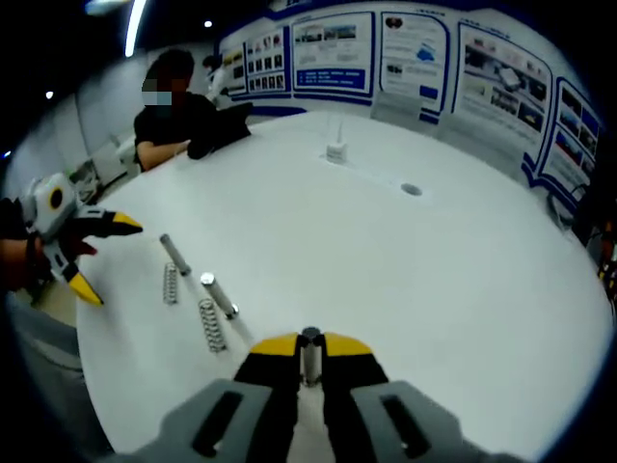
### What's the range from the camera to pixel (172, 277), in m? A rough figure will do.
0.19 m.

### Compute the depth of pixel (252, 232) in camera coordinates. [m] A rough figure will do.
The camera is 0.25 m from pixel (252, 232).

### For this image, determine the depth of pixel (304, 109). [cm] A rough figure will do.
Depth: 235 cm.

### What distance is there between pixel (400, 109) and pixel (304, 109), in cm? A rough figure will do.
About 144 cm.

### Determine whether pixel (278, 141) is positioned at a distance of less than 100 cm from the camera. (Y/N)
Y

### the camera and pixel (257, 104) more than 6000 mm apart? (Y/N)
N

